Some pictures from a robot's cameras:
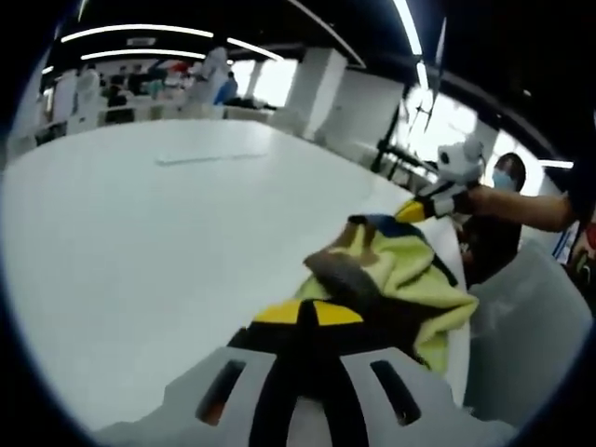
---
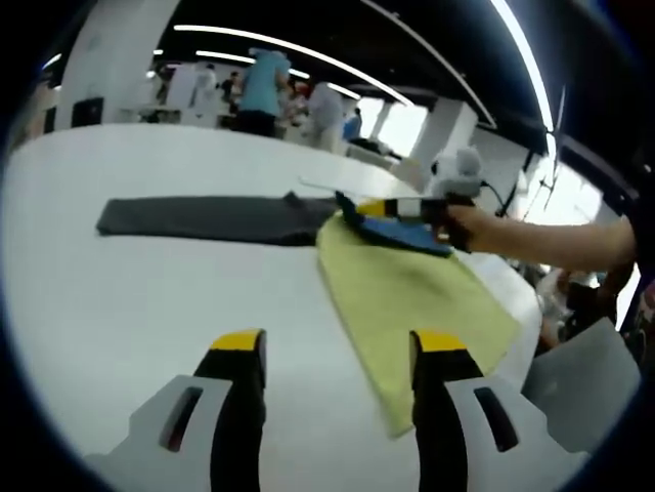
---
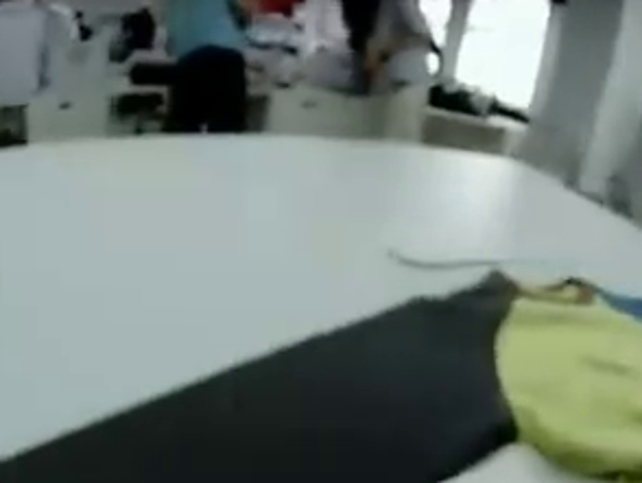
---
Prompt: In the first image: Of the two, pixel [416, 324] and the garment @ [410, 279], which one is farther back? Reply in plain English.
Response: When pixel [416, 324] and the garment @ [410, 279] are compared by camera distance, the farther is the garment @ [410, 279].

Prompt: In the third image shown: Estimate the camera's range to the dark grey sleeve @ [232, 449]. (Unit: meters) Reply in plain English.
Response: The dark grey sleeve @ [232, 449] sits 0.20 metres from the camera.

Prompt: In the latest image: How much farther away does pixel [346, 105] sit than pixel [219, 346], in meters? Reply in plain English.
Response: Taking pixel [219, 346] as the reference, pixel [346, 105] is farther away by 2.03 metres.

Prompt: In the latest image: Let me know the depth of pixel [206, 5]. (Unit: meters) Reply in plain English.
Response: From the lens, pixel [206, 5] is about 1.75 metres away.

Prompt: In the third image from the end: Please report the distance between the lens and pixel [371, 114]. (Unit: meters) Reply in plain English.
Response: From where the picture was taken, pixel [371, 114] is about 3.88 metres away.

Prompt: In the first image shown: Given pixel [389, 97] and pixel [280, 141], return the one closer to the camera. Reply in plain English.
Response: The nearer to the camera, of pixel [389, 97] and pixel [280, 141], is pixel [280, 141].

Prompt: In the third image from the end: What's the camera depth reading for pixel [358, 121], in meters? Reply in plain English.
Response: By my estimate, pixel [358, 121] is 4.06 metres from the camera.

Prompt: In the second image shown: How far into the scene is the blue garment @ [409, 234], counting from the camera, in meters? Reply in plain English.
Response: The scene depth at the blue garment @ [409, 234] is 0.44 metres.

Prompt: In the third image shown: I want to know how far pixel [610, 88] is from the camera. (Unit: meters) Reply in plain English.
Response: Along the camera's viewing axis, pixel [610, 88] is 3.38 metres out.

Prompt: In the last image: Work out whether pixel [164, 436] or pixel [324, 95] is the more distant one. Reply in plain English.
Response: Of the pair pixel [164, 436] and pixel [324, 95], the one farther out is pixel [324, 95].

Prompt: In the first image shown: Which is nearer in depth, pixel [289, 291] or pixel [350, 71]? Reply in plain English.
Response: Depth-wise, of pixel [289, 291] and pixel [350, 71], the nearer is pixel [289, 291].

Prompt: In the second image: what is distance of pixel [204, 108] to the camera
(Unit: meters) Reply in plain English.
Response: By my estimate, pixel [204, 108] is 1.54 metres from the camera.

